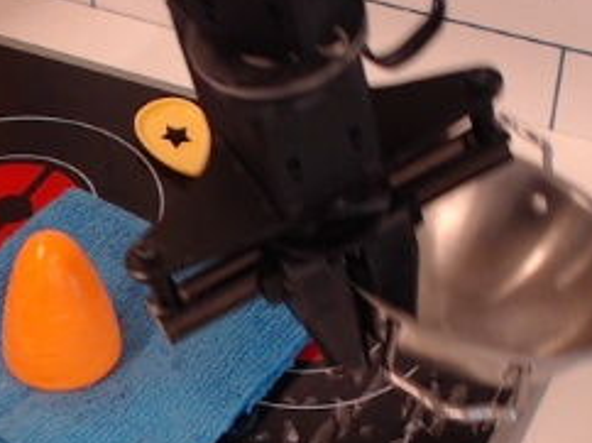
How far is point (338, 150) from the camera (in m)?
0.35
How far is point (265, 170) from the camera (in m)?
0.35
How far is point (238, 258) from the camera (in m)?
0.37
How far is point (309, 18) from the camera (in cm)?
31.0
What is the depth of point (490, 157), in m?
0.39
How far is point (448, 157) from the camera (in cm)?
38.0
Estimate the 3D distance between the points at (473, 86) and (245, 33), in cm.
7.5
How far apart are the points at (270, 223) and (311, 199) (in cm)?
1.1
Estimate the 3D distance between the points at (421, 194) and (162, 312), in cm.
7.4
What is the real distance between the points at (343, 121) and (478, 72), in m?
0.05
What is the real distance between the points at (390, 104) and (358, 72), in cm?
3.8
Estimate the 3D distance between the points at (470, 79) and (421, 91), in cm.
1.2
